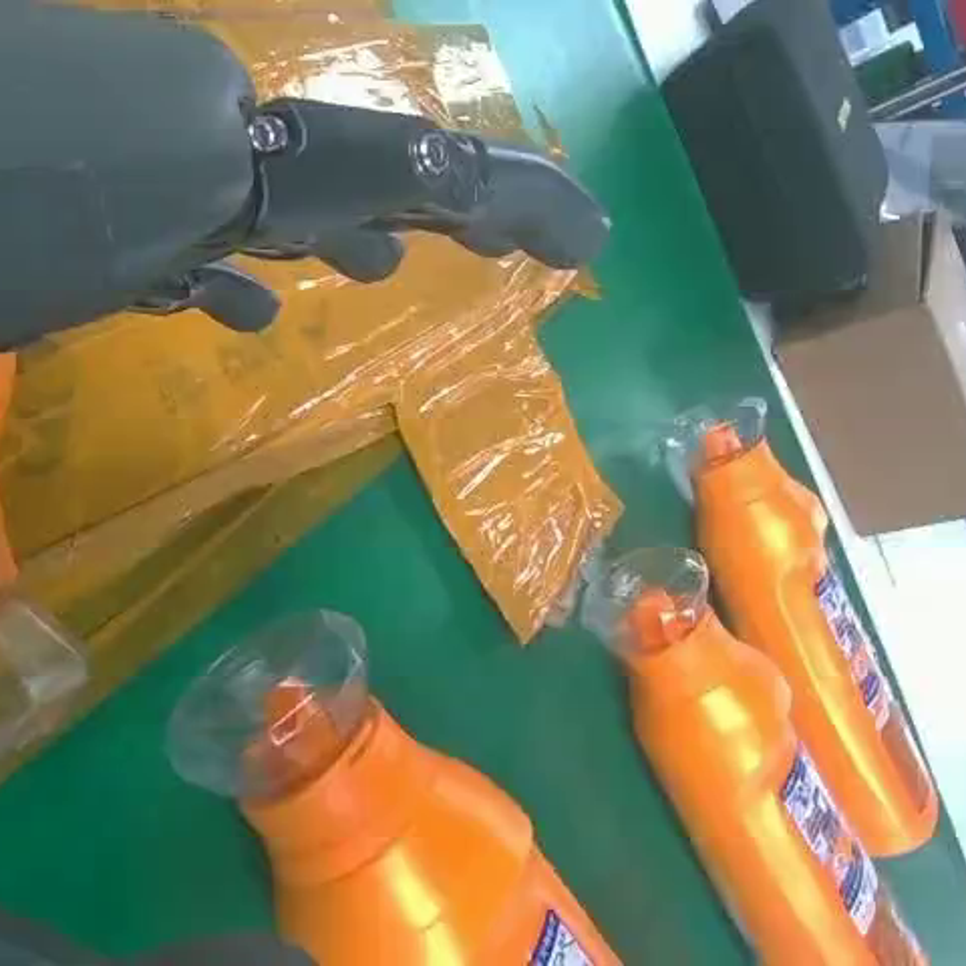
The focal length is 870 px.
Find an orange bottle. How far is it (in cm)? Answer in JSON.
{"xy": [759, 512], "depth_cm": 50.1}
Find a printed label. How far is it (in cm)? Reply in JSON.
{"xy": [812, 820], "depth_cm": 40.6}
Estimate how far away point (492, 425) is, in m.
0.406
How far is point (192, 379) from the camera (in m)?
0.284
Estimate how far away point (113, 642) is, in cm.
24.8
